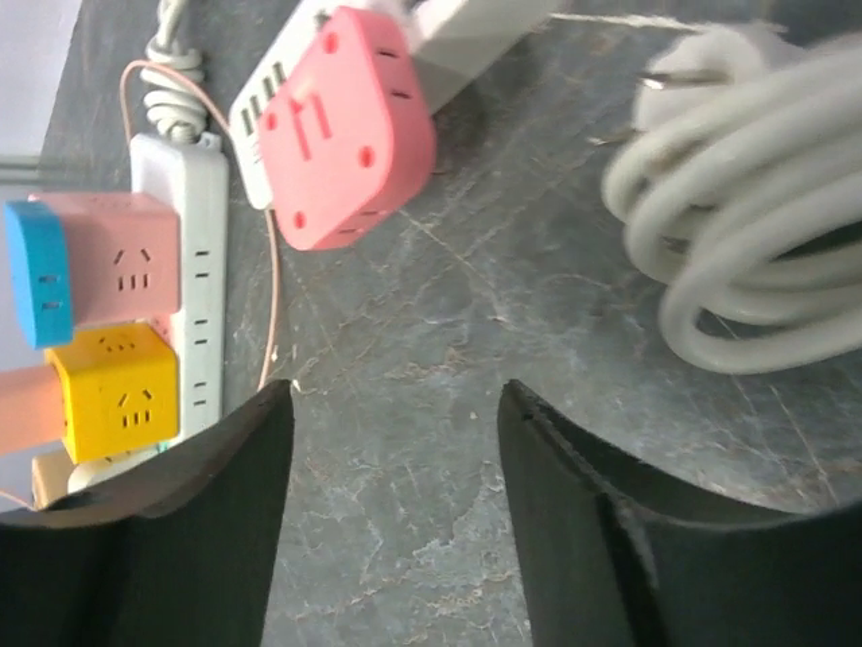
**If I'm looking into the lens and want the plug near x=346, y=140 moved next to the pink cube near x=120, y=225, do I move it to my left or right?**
right

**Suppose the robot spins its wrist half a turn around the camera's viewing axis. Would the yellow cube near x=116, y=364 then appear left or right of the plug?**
right

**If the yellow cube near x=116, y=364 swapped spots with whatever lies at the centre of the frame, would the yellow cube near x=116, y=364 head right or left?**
right

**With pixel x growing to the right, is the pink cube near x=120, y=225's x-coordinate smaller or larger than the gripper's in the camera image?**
smaller

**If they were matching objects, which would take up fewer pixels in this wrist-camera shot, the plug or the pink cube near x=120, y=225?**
the pink cube

